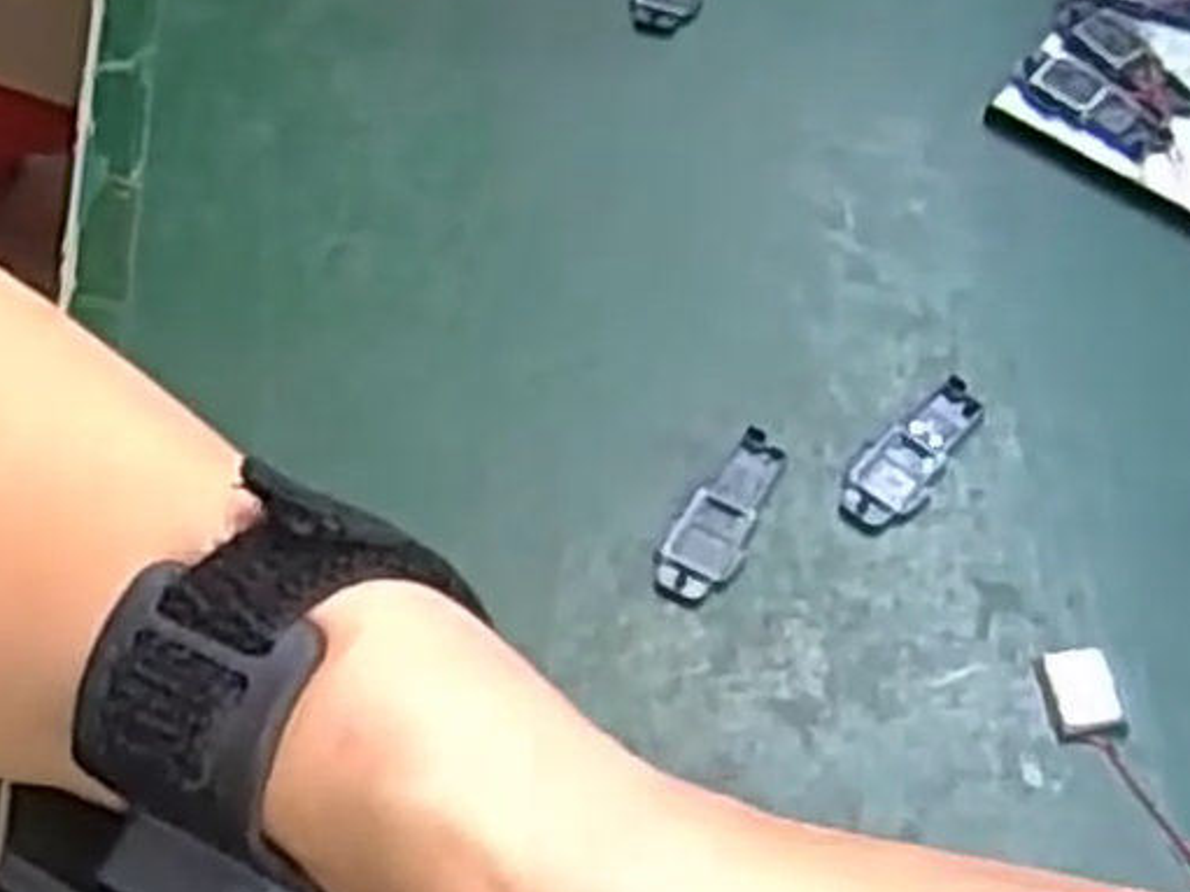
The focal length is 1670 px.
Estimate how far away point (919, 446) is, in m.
0.346
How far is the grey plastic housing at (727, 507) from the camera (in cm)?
33.7
